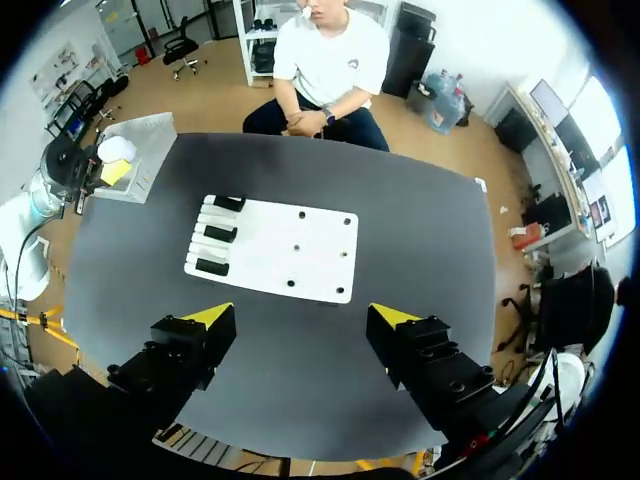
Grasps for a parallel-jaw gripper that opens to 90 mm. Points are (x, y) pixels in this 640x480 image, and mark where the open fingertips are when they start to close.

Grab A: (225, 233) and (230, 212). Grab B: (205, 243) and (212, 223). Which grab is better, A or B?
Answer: B

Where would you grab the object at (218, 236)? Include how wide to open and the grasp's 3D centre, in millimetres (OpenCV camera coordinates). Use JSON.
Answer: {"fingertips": [[221, 247], [226, 225]], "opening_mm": 41, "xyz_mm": [-148, 6, 352]}

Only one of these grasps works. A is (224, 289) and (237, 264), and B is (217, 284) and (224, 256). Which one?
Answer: B

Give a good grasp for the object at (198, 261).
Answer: [[212, 280], [217, 256]]

